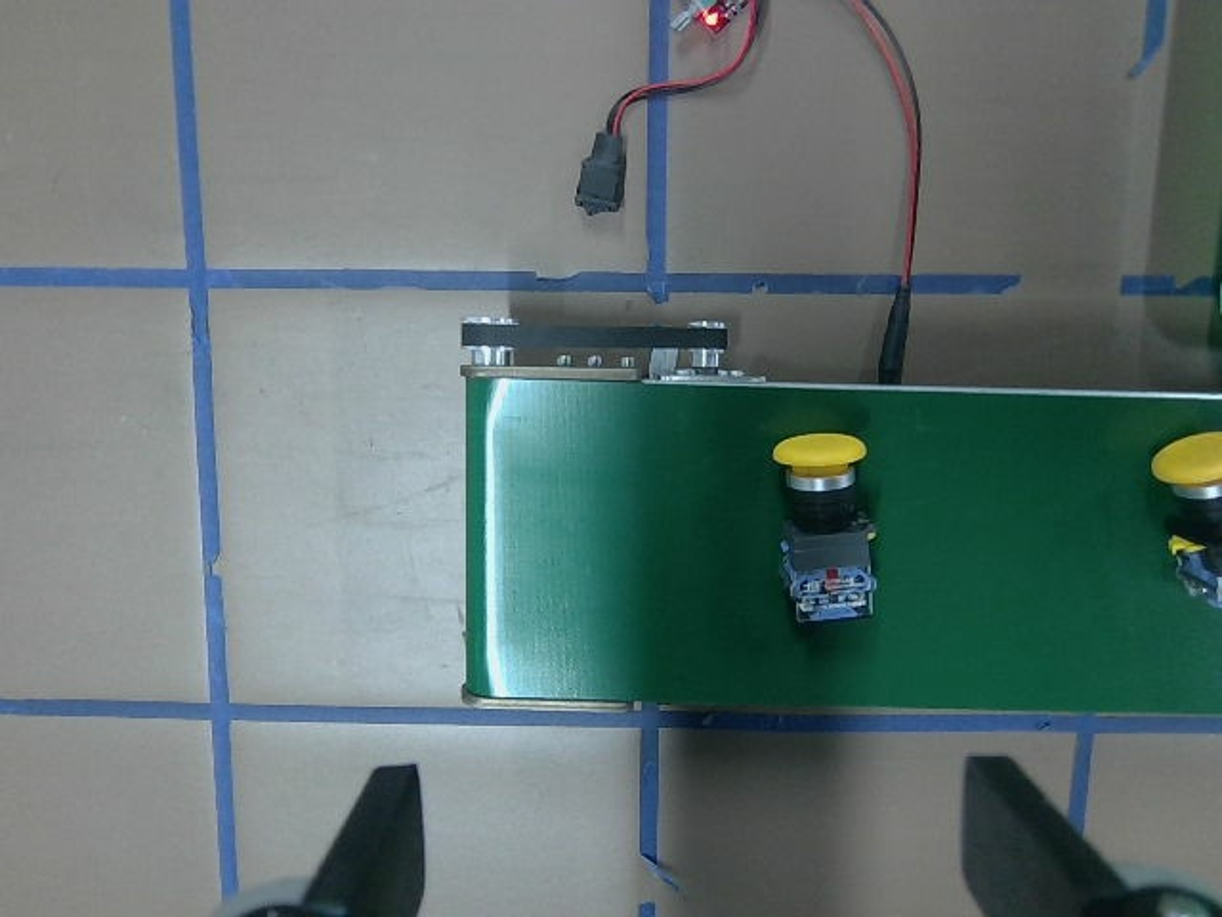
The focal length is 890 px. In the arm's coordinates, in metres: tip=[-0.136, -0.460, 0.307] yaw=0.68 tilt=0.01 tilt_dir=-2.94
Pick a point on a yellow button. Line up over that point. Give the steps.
Yellow button: pixel (1190, 463)
Spot straight below the gripper: (652, 531)
Error right in the picture ≈ 0.234 m
Error up in the picture ≈ 0.027 m
Picture right, in the arm's axes = (cos(yaw), sin(yaw)) = (cos(0.68), sin(0.68)) = (0.778, 0.629)
Picture up, in the arm's axes = (-sin(yaw), cos(yaw)) = (-0.629, 0.778)
Move = error right × picture right + error up × picture up = 0.234 × (0.778, 0.629) + 0.027 × (-0.629, 0.778) = (0.165, 0.168) m
Goal = tip + move = (-0.136, -0.460) + (0.165, 0.168) = (0.029, -0.292) m
Length of the move = √(0.165² + 0.168²) = 0.235 m
Lined up before the move (within 0.02 m)? 0.235 ≥ 0.02, so no
